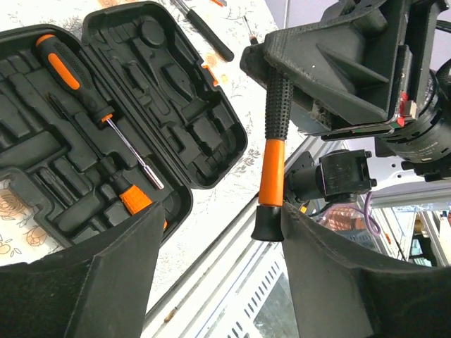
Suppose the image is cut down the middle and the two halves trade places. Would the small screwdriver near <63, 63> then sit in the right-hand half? yes
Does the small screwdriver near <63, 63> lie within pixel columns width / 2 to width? no
